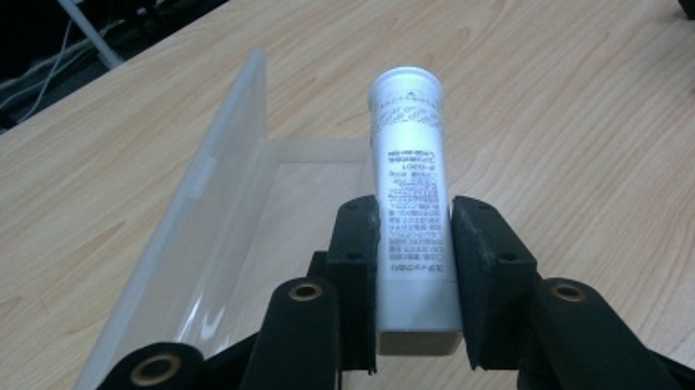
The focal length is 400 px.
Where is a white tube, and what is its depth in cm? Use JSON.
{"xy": [418, 303], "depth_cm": 9.0}
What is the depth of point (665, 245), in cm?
19.5
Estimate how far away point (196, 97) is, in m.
0.327
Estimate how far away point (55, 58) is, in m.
1.464
